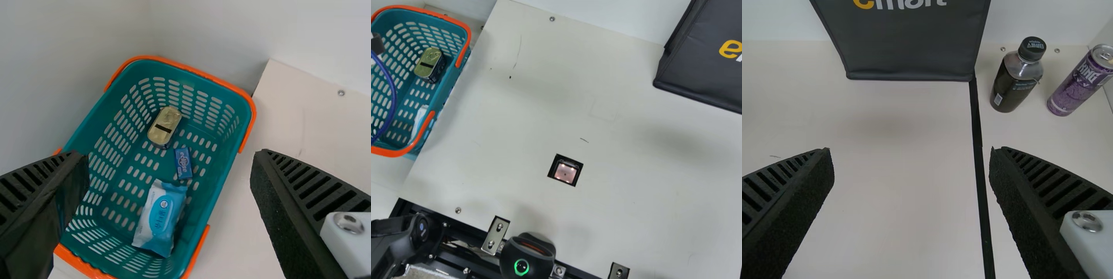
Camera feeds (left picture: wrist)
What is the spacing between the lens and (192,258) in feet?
1.015

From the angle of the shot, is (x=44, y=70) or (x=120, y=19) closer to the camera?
(x=44, y=70)

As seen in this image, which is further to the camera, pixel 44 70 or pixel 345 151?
pixel 345 151

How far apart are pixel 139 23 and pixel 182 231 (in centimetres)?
49.1

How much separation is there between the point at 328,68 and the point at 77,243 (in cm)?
57.3

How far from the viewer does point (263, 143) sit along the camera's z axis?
44.2 cm

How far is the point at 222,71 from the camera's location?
62.0 cm

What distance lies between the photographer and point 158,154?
0.576m

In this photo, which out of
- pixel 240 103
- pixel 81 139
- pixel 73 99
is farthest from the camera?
pixel 73 99

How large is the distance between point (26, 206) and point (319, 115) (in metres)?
0.515

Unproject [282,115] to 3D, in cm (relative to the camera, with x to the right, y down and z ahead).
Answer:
(19.9, -4.1, 46.4)

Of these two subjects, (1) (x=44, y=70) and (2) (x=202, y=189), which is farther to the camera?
(2) (x=202, y=189)

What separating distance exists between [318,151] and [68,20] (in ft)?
1.698

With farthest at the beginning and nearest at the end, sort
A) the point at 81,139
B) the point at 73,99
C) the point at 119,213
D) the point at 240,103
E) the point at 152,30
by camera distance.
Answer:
the point at 152,30
the point at 119,213
the point at 73,99
the point at 240,103
the point at 81,139

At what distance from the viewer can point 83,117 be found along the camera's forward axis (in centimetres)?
53.6

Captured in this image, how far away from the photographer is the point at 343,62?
44.4 cm

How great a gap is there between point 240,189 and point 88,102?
39.0 centimetres

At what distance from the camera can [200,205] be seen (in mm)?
400

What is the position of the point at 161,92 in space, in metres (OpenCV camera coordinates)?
(-0.055, -0.103, 0.534)

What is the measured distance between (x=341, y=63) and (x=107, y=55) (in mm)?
495

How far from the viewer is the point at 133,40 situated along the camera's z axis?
566mm

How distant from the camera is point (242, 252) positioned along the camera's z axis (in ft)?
1.214

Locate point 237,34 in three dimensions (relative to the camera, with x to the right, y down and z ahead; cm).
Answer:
(11.7, -22.5, 50.2)
